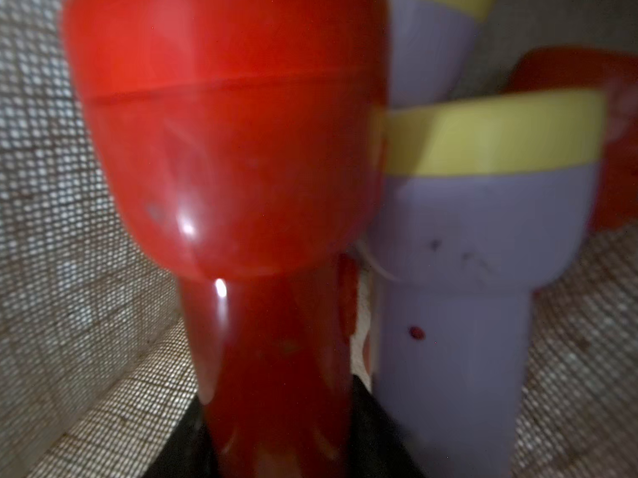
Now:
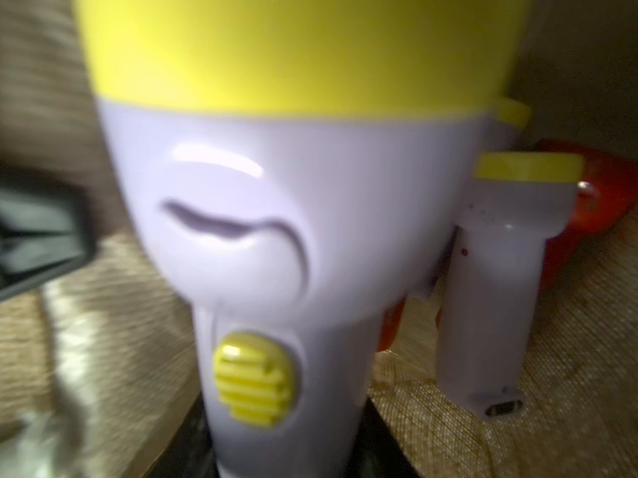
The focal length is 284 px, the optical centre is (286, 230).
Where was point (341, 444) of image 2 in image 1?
moved
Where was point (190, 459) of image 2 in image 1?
on the gripper
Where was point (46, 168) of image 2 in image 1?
moved
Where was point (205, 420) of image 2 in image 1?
on the gripper
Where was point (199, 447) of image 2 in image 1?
on the gripper
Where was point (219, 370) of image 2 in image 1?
moved
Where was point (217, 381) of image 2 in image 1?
moved
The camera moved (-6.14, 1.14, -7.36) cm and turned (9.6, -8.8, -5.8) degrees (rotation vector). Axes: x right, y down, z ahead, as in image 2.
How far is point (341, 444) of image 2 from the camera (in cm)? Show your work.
Same point in image 1: it moved, so can't triangulate
Depth by eye: about 6.8 cm
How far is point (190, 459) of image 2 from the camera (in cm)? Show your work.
Same point in image 1: it moves with the camera, so can't triangulate
Depth by eye: about 6.3 cm
